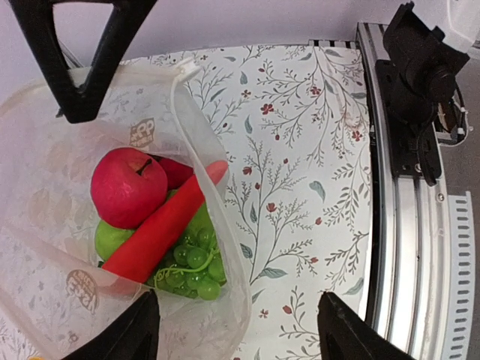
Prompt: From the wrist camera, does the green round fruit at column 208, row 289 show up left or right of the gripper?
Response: left

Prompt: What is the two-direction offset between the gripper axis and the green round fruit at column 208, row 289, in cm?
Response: 2.4 to the left, then 7.5 down

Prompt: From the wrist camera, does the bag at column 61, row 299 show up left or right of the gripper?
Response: left

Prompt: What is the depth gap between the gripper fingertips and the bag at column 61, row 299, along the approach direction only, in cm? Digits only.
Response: 13.0

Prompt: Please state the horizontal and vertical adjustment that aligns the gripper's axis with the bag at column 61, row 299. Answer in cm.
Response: 28.0 to the left, then 22.0 down

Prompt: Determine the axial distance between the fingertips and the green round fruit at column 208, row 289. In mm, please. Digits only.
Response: 70

